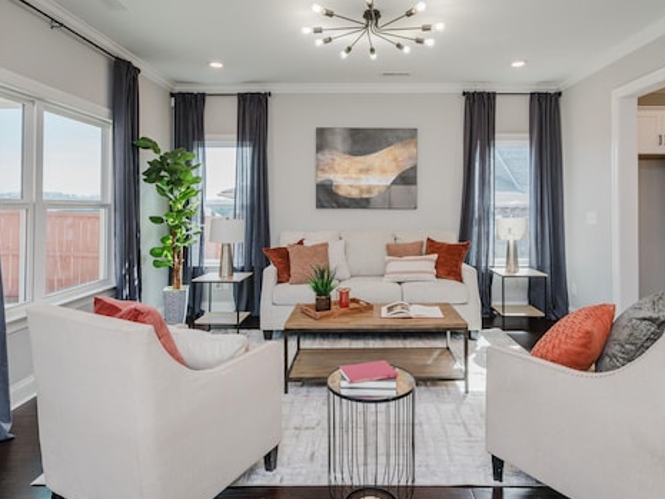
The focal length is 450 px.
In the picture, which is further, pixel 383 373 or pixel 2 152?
pixel 2 152

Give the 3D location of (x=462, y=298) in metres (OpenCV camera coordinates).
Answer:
(1.28, 0.47, 4.30)

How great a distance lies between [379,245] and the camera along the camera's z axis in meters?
5.06

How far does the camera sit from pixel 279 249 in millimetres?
4668

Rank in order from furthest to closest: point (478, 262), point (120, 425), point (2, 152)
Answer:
point (478, 262)
point (2, 152)
point (120, 425)

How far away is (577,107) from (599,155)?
777 millimetres

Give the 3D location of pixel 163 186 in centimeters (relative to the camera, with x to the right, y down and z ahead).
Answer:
(-172, -65, 473)

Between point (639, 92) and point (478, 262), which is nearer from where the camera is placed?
point (639, 92)

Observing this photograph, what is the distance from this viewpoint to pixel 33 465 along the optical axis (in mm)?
2349

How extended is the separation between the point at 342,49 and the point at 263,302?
253 centimetres

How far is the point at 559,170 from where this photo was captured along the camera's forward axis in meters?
5.17

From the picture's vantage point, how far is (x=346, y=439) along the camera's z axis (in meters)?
2.43

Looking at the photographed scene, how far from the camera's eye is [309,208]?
552cm

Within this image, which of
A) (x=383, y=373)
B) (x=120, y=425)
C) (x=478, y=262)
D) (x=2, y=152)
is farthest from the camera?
(x=478, y=262)

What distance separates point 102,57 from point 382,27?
2.47 metres

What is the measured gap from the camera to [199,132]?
5436 mm

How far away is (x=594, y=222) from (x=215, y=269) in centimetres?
436

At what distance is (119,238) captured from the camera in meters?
4.16

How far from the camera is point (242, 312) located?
5273 millimetres

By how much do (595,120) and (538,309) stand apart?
2.20 metres

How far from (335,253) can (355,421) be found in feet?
8.08

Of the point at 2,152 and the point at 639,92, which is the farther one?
the point at 639,92

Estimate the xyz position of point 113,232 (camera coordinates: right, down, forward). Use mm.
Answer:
(-1968, -156, 4201)
